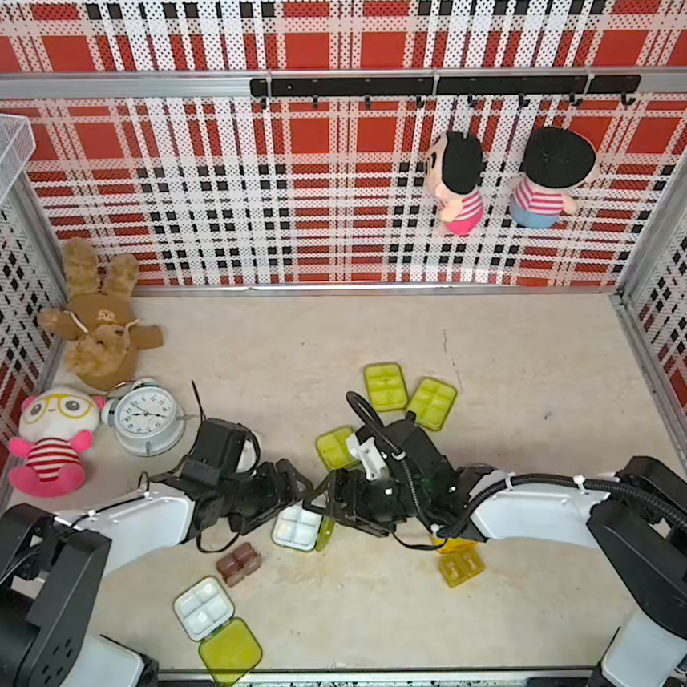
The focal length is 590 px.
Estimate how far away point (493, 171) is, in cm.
108.1
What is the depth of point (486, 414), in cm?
104.7
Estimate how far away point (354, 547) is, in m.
0.873
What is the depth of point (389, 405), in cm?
105.1
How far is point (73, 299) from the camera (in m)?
1.109
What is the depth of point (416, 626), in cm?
82.5
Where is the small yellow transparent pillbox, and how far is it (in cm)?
(456, 570), 84.7 cm
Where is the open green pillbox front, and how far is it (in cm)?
(229, 654), 80.4 cm
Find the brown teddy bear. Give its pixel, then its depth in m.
(100, 325), 1.051 m
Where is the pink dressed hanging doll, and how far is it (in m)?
(454, 171), 0.963 m
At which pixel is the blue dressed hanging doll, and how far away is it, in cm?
(555, 160), 93.9 cm
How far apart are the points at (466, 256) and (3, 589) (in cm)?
103.4
